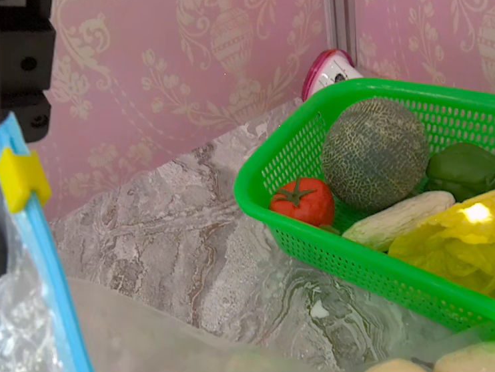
If you faced the camera, which of your ears, right or left, would be nearer to the blue zip strip at 8,138? Return JSON. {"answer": "right"}
To put a marker next to the blue zip strip at 8,138 on the side nearest the red tomato at 305,202, should it go on the right or left of the blue zip strip at 8,138 in the photo? Return JSON. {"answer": "right"}
Does the red tomato at 305,202 fall short of being as far from the camera as the blue zip strip at 8,138? Return JSON. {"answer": "no"}
If this photo were cropped to just its left half, would most of the melon at 377,138 survive the crop? Return JSON. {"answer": "no"}
If this photo were rotated a quarter turn clockwise, which part would the melon at 377,138 end up in, top or bottom? Return JSON. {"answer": "bottom"}
